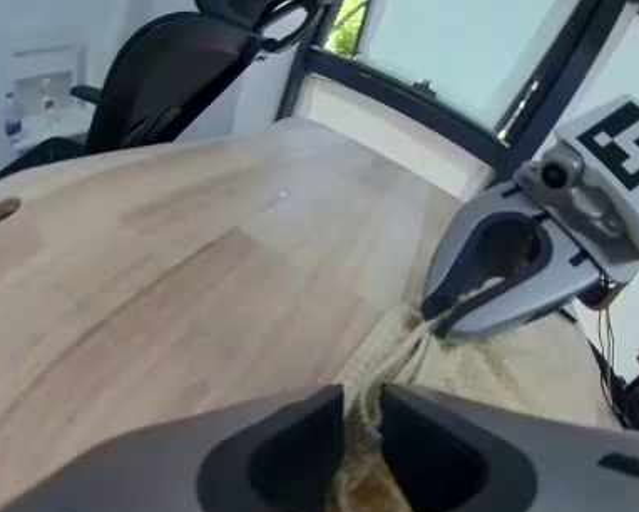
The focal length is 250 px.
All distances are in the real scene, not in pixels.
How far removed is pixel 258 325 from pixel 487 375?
0.560ft

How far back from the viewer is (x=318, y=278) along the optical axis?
0.197 m

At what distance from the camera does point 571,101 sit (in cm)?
49.2

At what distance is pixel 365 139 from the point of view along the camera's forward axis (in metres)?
0.974

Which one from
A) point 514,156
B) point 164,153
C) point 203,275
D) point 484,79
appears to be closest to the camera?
point 203,275

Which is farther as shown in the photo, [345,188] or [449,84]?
[449,84]

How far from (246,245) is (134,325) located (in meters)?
0.100

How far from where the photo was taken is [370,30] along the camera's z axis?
0.931 m

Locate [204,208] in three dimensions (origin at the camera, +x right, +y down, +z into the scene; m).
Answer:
(-0.103, -0.042, 0.219)

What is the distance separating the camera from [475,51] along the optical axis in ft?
2.481

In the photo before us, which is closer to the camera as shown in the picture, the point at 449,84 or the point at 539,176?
the point at 539,176

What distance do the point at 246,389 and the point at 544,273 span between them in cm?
17.6

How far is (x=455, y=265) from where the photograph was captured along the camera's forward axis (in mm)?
145

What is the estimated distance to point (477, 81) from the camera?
83.1cm

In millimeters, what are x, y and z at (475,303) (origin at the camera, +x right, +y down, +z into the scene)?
(89, 27, 125)

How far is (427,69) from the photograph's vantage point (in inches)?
36.23

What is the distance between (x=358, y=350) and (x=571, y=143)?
0.190 m

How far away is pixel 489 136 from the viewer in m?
0.703

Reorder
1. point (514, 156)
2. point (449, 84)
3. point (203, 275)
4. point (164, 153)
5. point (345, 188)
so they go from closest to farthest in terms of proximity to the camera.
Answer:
point (203, 275) < point (164, 153) < point (345, 188) < point (514, 156) < point (449, 84)

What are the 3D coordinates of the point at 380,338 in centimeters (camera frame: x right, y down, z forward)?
(4.0, 5.5, 15.8)

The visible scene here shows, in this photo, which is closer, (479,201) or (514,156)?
(479,201)

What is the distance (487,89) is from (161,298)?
1297 mm

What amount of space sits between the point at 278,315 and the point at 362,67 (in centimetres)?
99.0
